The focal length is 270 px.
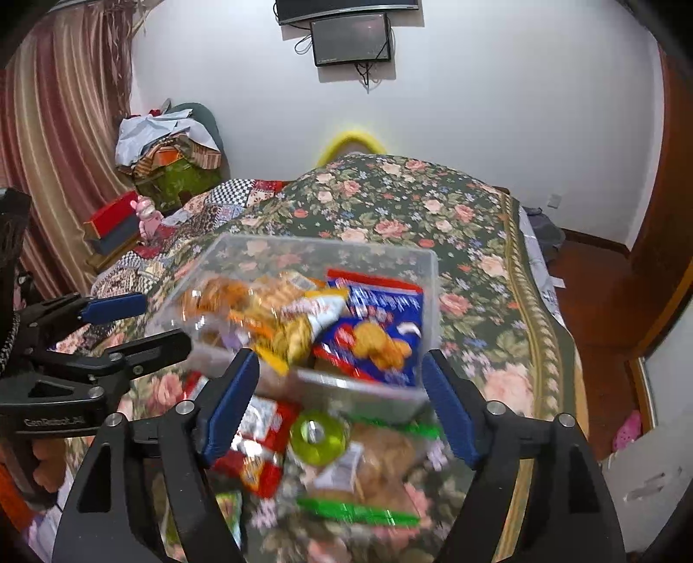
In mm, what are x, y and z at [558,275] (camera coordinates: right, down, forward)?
(1189, -64, 1091)

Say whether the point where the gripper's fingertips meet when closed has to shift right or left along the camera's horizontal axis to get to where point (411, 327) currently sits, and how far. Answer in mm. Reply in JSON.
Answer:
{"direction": "right", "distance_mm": 54}

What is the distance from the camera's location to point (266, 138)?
4.715 feet

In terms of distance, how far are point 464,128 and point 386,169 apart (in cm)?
91.5

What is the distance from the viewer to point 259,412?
20.2cm

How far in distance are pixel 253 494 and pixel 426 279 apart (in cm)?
24.6

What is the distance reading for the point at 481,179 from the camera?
129.9 cm

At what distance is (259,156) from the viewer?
5.035 feet

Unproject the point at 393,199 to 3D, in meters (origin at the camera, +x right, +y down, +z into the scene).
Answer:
(0.120, -0.195, 0.566)

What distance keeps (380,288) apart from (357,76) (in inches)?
55.15

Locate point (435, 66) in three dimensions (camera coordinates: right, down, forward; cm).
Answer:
(48.4, -110.9, 93.5)

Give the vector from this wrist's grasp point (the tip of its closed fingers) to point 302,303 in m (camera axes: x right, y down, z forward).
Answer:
(-0.028, -0.024, 0.073)

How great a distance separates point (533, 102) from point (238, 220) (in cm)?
153.4

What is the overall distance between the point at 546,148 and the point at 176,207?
86.53 inches

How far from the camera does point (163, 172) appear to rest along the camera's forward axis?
121.8 cm

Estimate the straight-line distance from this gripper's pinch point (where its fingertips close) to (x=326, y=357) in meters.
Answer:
0.056

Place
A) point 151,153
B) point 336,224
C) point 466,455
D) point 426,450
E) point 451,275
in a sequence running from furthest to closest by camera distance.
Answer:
point 151,153 → point 336,224 → point 451,275 → point 426,450 → point 466,455

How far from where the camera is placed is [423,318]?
0.708 feet

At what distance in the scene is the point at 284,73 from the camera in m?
1.128

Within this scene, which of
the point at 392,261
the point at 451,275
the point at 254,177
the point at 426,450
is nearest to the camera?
the point at 426,450

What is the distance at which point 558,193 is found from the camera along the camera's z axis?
3.801ft

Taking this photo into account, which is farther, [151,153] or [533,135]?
[151,153]

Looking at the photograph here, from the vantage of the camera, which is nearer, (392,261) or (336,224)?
(392,261)

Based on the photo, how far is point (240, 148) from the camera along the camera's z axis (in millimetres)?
1517

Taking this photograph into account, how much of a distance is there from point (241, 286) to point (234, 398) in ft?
0.561

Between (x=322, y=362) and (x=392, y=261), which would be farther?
(x=392, y=261)

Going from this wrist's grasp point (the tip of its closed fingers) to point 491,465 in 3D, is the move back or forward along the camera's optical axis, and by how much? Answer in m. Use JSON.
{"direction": "back", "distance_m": 0.079}
